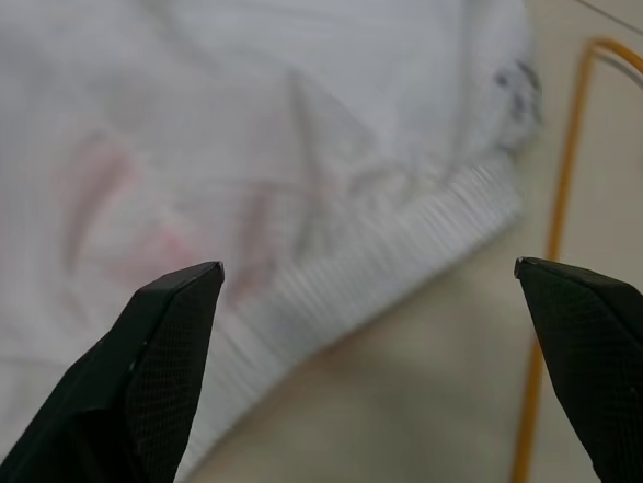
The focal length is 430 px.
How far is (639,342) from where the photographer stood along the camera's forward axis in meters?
0.06

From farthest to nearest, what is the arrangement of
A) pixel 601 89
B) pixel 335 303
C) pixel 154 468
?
pixel 601 89, pixel 335 303, pixel 154 468

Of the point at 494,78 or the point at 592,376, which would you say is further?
the point at 494,78

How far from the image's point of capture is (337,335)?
135 millimetres

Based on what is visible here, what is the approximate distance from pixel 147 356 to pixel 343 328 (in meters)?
0.08

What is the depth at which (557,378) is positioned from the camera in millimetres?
84

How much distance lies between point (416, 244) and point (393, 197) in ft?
0.06

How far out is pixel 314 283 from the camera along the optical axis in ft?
0.45

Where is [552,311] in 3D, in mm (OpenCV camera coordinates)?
(47, 14, 87)

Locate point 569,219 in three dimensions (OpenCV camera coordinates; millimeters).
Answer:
(101, -9, 173)

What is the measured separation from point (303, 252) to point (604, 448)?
0.300 feet

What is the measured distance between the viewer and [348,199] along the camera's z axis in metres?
0.15

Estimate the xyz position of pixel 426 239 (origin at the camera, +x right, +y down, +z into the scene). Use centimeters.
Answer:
(3.6, -0.1, 14.6)

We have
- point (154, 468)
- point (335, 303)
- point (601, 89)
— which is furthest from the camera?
point (601, 89)

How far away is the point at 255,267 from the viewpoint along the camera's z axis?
13.6cm

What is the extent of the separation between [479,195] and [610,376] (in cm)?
9.4

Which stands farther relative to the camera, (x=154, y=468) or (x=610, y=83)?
(x=610, y=83)

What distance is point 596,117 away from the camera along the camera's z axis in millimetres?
194

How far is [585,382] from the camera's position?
74 mm

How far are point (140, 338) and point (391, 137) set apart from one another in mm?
117

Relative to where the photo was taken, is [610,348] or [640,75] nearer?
[610,348]

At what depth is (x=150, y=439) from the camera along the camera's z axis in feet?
0.21

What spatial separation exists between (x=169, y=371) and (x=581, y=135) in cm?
19.7
